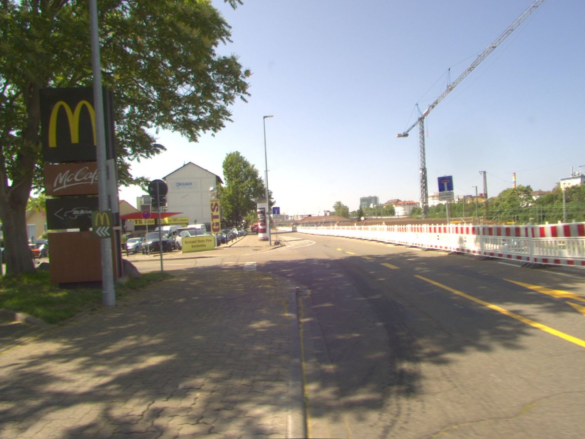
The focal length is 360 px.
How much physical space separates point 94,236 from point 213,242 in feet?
68.6

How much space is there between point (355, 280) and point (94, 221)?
6242mm

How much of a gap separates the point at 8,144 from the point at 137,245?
93.1ft

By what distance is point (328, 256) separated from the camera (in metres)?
16.7

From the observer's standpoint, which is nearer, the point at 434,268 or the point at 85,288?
the point at 85,288

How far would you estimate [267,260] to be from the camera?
56.1 feet

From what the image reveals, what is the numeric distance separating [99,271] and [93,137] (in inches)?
114

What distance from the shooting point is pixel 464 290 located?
712 centimetres

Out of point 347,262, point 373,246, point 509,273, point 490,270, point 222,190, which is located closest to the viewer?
point 509,273

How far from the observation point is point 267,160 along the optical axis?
29.5m

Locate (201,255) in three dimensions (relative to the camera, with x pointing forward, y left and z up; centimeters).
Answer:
(2503, 631, -238)

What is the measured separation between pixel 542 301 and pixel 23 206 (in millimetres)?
11703

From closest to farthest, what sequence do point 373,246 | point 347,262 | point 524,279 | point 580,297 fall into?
1. point 580,297
2. point 524,279
3. point 347,262
4. point 373,246

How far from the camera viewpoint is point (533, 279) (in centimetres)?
765

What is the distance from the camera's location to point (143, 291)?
8692mm

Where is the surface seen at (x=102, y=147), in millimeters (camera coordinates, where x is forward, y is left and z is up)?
(6943, 3592, 1307)

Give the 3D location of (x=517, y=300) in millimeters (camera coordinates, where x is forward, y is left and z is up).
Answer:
(6013, -3853, -1327)

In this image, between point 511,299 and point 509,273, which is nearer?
point 511,299

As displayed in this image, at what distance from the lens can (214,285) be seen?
30.6ft

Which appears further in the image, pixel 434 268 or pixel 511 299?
pixel 434 268

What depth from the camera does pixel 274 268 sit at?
13587mm

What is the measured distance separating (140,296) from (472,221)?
202 feet

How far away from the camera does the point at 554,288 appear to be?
263 inches
